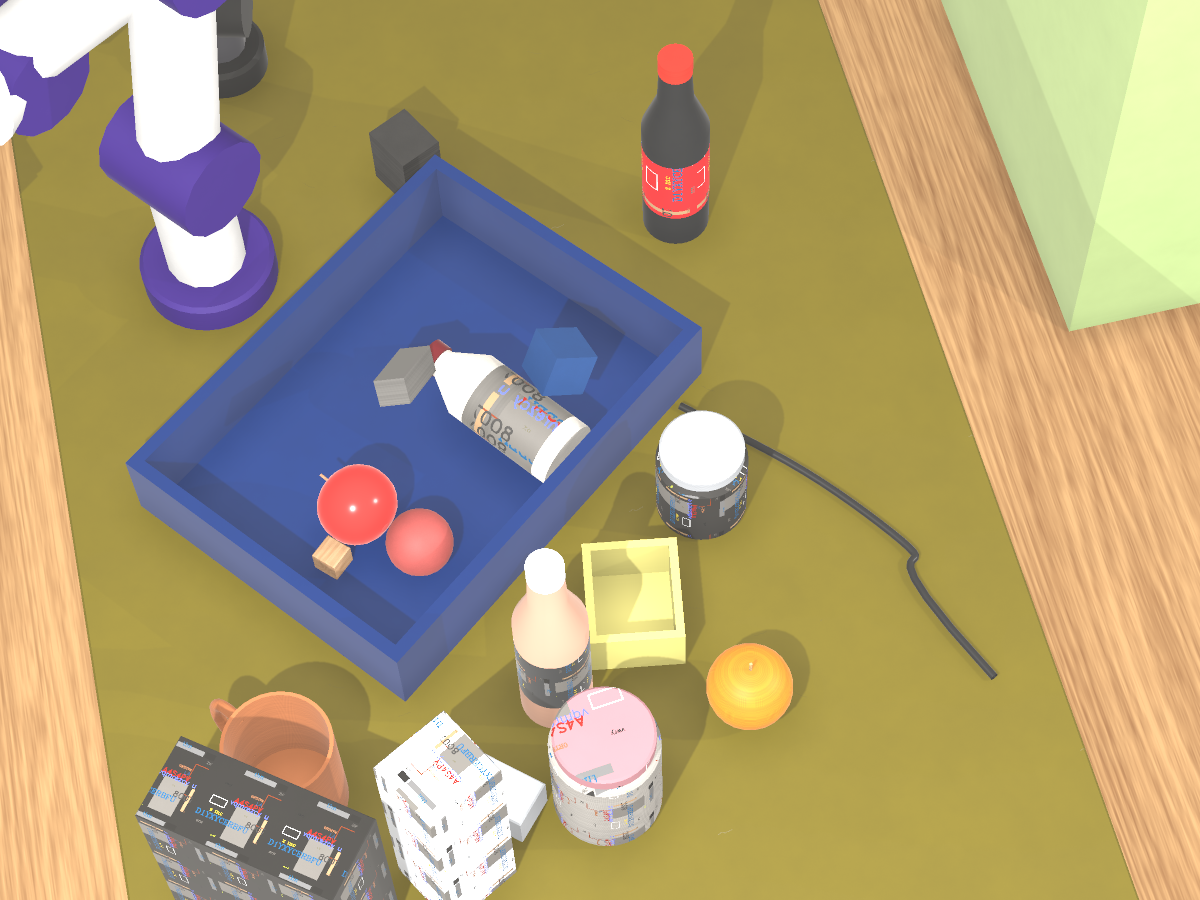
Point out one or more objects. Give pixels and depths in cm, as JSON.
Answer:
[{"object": "bottle", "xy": [506, 410], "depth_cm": 221.7}, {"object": "ball", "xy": [419, 542], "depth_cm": 217.8}]

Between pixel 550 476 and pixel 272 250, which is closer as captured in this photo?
pixel 550 476

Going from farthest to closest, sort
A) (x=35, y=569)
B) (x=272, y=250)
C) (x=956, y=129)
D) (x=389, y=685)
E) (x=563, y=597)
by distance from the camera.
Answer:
(x=956, y=129) > (x=35, y=569) > (x=272, y=250) > (x=389, y=685) > (x=563, y=597)

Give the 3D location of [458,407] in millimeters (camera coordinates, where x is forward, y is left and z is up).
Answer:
(2235, 120, 36)

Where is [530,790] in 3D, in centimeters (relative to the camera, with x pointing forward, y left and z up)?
(208.7, 5.5, -27.0)

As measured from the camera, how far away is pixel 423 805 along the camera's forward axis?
1900 mm

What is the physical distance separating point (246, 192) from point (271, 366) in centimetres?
15.5

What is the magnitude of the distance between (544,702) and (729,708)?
148mm

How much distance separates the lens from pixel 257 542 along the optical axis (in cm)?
224.2

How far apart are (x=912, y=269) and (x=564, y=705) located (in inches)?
22.97

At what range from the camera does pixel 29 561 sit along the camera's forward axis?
10.043 ft

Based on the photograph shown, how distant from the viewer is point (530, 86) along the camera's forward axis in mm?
2480

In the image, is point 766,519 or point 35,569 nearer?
point 766,519

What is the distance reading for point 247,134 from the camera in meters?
2.46

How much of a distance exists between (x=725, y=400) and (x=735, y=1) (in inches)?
17.54

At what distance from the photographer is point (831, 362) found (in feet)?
7.61

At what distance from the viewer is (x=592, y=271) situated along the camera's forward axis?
2286 mm

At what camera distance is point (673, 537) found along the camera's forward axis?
2180mm
